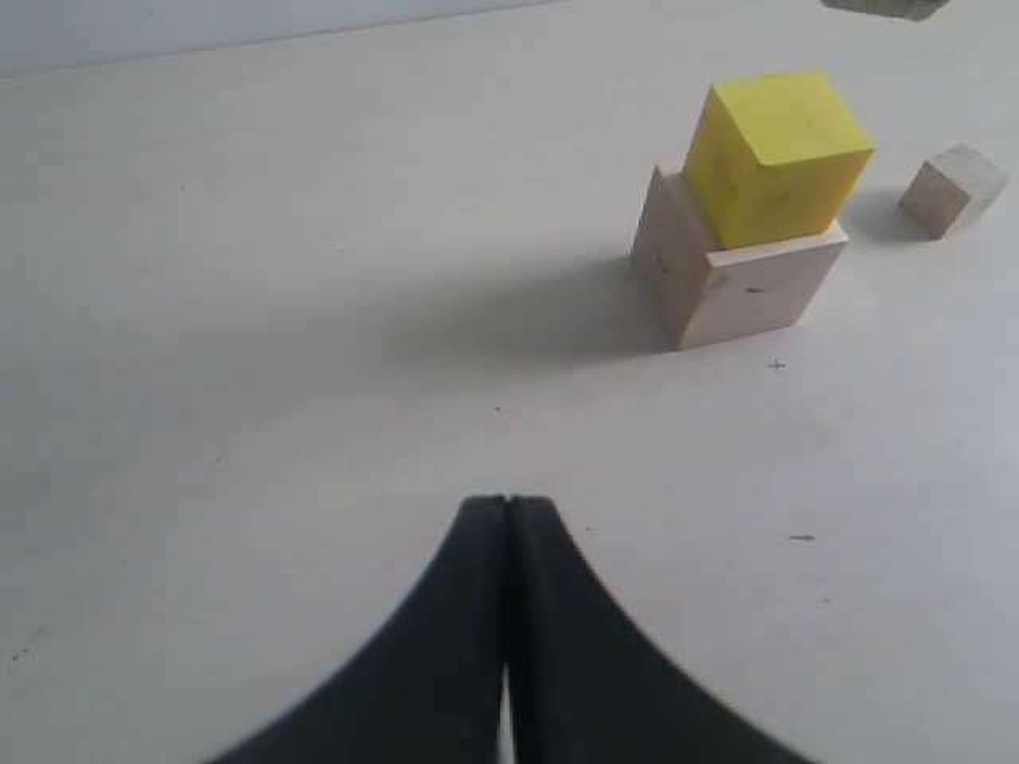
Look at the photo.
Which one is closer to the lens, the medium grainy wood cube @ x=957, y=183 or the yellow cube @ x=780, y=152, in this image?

The yellow cube

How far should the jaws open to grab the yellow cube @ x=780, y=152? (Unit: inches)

Approximately 3.7 inches

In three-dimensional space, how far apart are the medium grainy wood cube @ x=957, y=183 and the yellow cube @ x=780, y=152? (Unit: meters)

Approximately 0.212 meters

